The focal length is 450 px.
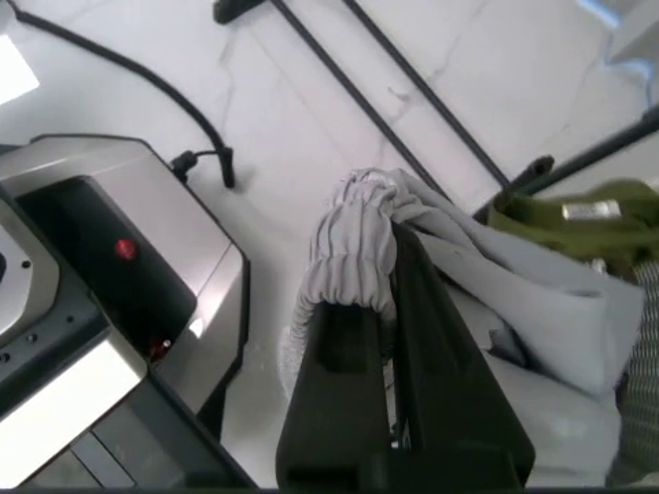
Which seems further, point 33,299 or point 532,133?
point 532,133

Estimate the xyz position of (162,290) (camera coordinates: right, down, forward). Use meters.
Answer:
(-0.239, 0.062, 0.641)

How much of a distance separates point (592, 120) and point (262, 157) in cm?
80.3

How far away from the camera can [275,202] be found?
93.3 centimetres

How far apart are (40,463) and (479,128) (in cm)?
99.6

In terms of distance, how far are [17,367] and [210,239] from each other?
0.321 metres

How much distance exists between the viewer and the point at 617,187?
0.502 meters

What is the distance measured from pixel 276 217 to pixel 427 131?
1.303ft

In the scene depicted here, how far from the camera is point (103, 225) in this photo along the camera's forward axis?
63.9 centimetres

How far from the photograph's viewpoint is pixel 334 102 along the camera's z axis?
993mm

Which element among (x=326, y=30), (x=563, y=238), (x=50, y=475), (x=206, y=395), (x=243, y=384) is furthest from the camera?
(x=326, y=30)

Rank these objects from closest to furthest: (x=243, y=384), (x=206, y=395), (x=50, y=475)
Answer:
1. (x=50, y=475)
2. (x=206, y=395)
3. (x=243, y=384)

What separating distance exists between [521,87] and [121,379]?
3.472 ft

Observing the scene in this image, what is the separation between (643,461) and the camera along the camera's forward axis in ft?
2.104

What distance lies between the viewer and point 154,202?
65.2 cm

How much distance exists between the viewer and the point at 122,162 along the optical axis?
2.133 ft

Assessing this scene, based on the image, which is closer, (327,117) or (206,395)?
(206,395)

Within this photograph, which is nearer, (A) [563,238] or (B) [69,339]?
(B) [69,339]

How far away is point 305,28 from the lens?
101.0 centimetres

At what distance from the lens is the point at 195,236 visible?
0.657 meters

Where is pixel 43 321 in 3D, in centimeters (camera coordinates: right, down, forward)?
(-25.0, 6.5, 39.0)

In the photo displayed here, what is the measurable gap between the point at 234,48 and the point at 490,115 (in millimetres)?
608

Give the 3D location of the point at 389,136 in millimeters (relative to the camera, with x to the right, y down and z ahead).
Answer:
(133, -246, 985)
